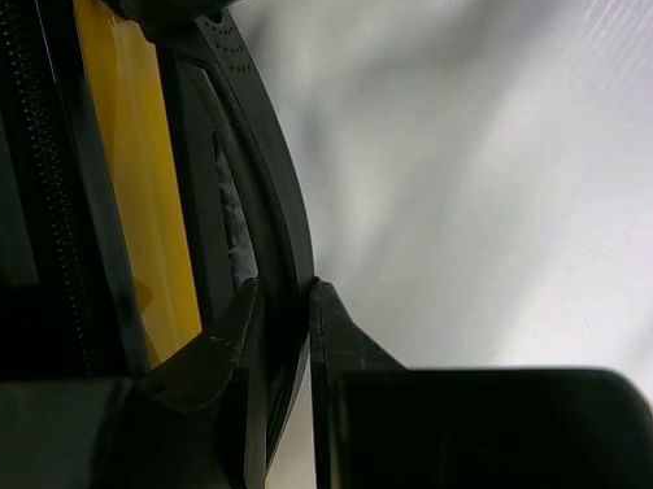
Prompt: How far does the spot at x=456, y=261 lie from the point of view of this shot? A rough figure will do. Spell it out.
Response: twenty-one centimetres

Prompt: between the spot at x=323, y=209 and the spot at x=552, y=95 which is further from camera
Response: the spot at x=323, y=209

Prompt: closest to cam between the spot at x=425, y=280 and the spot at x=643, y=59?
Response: the spot at x=643, y=59

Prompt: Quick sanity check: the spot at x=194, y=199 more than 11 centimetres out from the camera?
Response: yes

